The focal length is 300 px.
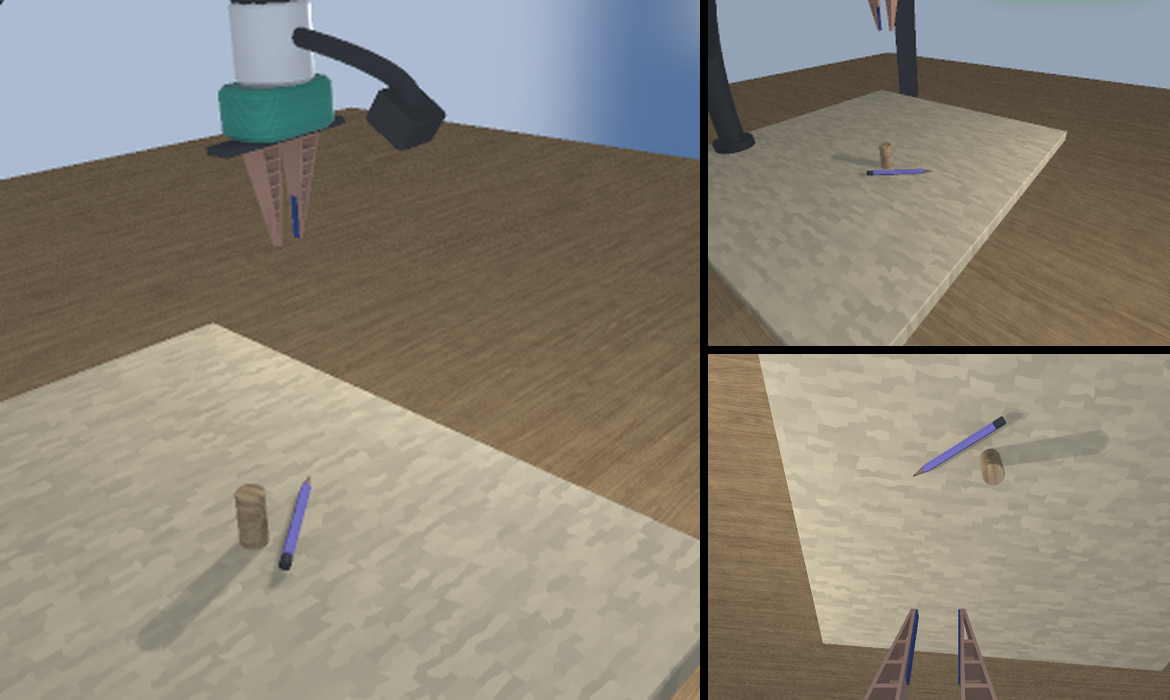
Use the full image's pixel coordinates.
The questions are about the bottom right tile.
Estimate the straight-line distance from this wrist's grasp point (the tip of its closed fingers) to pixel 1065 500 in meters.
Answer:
0.332

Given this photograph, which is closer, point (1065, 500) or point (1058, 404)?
point (1058, 404)

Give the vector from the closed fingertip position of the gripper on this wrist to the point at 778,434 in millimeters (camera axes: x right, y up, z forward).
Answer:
(-203, 162, 247)

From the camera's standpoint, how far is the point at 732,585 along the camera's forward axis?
1625 mm

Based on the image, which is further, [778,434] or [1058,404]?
[778,434]

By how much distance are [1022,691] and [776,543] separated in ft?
5.955

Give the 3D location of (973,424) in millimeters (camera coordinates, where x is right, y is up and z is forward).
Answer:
(44, 128, 366)

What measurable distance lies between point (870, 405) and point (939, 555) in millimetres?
243

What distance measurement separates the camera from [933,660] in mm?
1889

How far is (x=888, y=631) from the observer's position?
600 mm

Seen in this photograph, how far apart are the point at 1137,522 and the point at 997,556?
0.711 ft

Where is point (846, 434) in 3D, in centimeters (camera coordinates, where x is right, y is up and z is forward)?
(-11.7, 11.9, 38.7)

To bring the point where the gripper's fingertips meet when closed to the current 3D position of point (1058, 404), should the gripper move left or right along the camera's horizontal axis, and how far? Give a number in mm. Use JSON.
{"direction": "right", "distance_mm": 144}

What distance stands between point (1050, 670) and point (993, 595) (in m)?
1.694

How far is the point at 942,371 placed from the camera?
13.28 inches

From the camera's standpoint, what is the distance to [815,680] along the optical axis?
2.091 m

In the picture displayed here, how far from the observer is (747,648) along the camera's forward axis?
1.929 meters

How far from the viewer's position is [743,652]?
6.413 feet

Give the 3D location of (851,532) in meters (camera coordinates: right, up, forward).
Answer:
(-0.134, -0.008, 0.472)

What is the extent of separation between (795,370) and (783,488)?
104.4cm

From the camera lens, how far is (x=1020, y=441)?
0.372m

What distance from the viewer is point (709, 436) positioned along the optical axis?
1.178 metres

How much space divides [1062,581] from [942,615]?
0.228 meters
